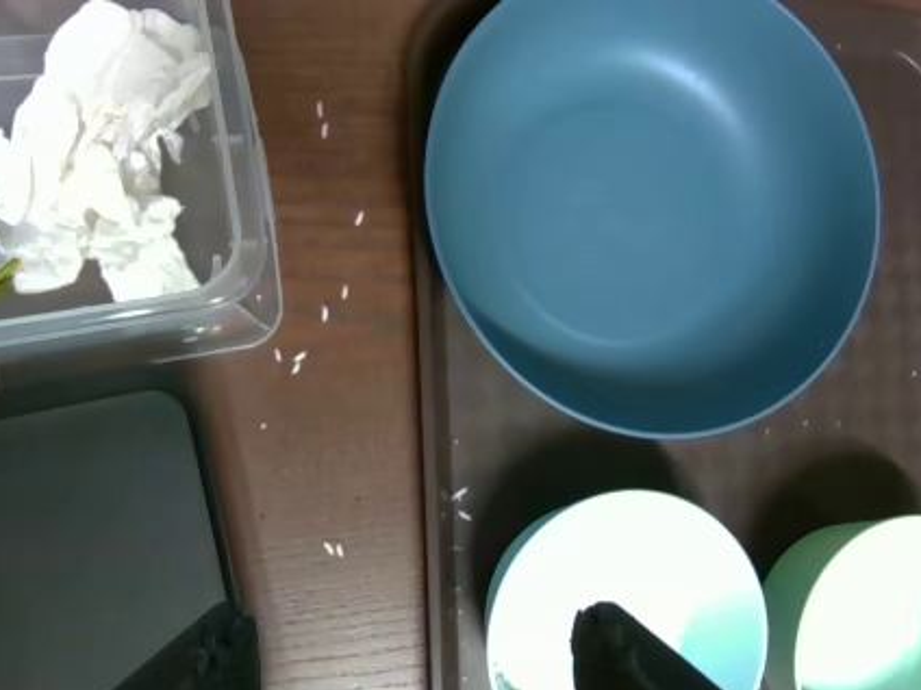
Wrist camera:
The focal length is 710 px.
Splitting the image down the middle and listing items per half, on which half's list, left or right, does the dark-blue bowl-plate seen at 654,176 not appear?
Left.
Relative to the dark-blue bowl-plate seen at 654,176, is the camera's pointing error a rightward one?
No.
